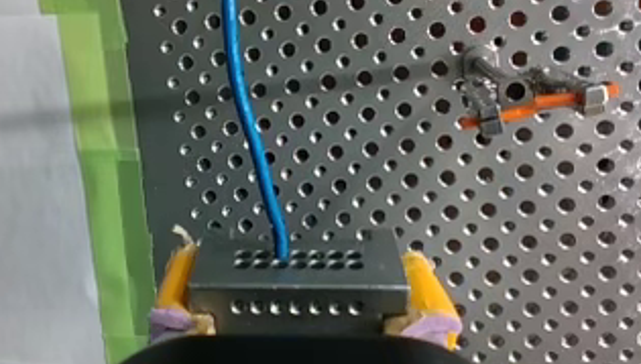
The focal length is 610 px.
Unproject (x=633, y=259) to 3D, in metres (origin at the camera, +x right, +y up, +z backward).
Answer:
(0.169, -0.042, -0.341)

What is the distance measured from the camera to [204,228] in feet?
1.227

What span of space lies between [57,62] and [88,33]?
0.091 feet

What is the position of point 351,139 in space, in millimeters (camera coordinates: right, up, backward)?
(17, 24, -348)

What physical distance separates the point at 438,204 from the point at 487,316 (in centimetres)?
7.3

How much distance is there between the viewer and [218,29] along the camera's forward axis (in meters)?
0.341

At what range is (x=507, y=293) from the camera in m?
0.361

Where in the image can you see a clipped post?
(509, 100)

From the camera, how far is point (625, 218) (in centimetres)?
34.0

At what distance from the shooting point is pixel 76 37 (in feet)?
1.164

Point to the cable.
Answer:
(249,110)

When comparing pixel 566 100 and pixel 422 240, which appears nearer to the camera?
pixel 566 100

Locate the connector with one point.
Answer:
(296,283)

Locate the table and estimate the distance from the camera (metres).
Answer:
(387,184), 0.349 metres

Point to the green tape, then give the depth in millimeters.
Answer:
[86,123], 368 millimeters

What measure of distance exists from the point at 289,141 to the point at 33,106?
0.536ft

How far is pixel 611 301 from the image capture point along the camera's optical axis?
35.4 cm

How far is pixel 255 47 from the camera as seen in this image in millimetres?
343

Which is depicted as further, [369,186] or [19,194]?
[19,194]

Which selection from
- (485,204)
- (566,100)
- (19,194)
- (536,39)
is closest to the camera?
(566,100)

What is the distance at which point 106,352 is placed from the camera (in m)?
0.411

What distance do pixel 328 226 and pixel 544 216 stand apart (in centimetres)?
11.9
